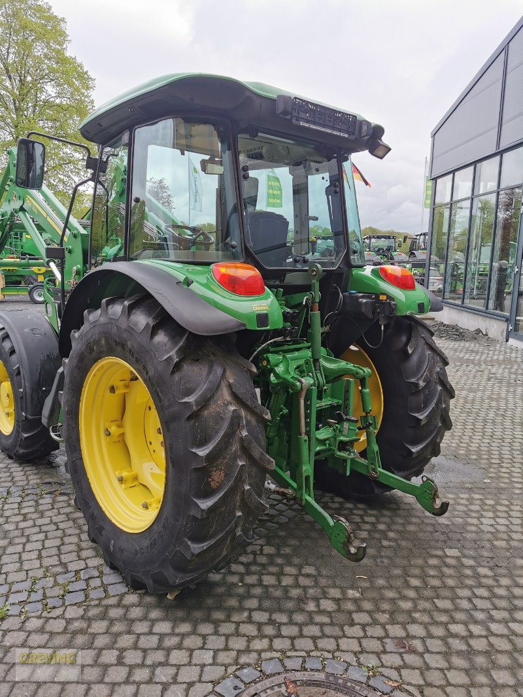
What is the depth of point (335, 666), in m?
2.196
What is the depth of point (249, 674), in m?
2.137
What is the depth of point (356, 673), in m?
2.164
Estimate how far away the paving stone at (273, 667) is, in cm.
218.4
